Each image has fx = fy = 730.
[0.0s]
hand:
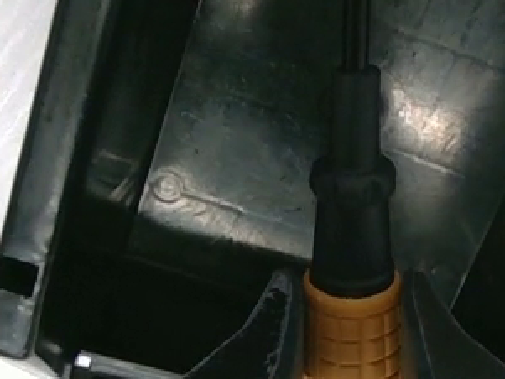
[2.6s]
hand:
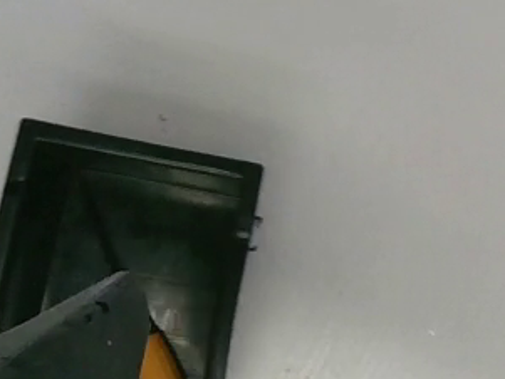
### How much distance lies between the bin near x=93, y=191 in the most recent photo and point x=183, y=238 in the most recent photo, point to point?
~6 centimeters

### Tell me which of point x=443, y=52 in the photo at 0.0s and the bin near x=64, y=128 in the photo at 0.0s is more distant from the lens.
point x=443, y=52 in the photo at 0.0s

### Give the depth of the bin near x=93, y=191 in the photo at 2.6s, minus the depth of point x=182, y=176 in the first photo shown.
23 centimeters

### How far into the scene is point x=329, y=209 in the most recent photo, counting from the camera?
~44 centimeters

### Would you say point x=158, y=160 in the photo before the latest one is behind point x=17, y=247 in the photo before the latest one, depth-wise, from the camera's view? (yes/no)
yes

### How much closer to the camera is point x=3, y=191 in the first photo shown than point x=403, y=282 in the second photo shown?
22 centimeters

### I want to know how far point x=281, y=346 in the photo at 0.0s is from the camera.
~10 centimeters

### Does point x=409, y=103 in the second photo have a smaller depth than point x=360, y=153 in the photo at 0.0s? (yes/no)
no

